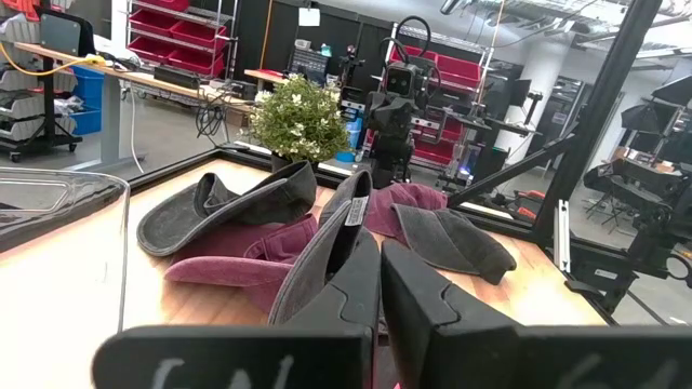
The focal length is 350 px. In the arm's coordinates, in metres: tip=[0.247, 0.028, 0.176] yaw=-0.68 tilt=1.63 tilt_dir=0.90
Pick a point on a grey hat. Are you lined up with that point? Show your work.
Grey hat: pixel (202, 206)
Going straight down, the gripper lands: below the picture
Error right in the picture ≈ -0.174 m
Error up in the picture ≈ 0.341 m
Picture right, in the arm's axes = (cos(yaw), sin(yaw)) = (cos(-0.68), sin(-0.68)) = (0.778, -0.629)
Picture up, in the arm's axes = (-sin(yaw), cos(yaw)) = (0.629, 0.778)
Move = error right * picture right + error up * picture up = -0.174 * (0.778, -0.629) + 0.341 * (0.629, 0.778) = (0.079, 0.375) m
Goal = tip + move = (0.247, 0.028) + (0.079, 0.375) = (0.326, 0.403) m
Length of the move = sqrt(0.079^2 + 0.375^2) = 0.383 m
Lined up (within 0.02 m)? 0.383 >= 0.02, so no
